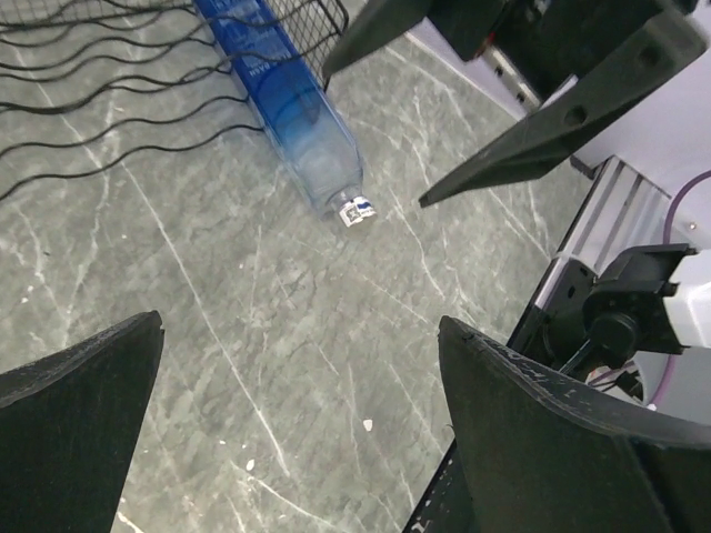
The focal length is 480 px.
### Next: point column 450, row 343 or point column 582, row 150, which is closer to the camera?
point column 450, row 343

### In this picture, how far from the camera is point column 22, row 295, in centimetres?
36.9

### What is the true 3D distance from point column 21, row 179 to point column 117, row 502, in centimetres?
39.8

### Tell which is farther away: point column 117, row 502 or point column 154, row 108.
point column 154, row 108

### Range to point column 21, row 179, in centimetres?
40.3

### Quick sanity check: point column 342, row 381 more than 80 centimetres out from the camera? Return a boolean.
False

